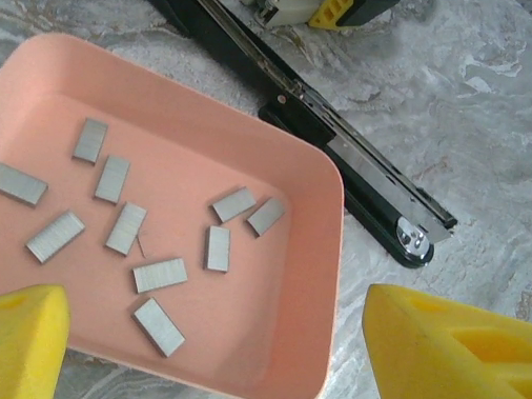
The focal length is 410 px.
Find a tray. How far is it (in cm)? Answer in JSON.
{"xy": [174, 137], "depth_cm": 24.5}
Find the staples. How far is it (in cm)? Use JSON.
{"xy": [126, 226], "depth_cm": 21.0}
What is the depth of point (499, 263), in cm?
31.0
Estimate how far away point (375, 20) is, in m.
0.40
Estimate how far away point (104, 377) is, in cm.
18.3
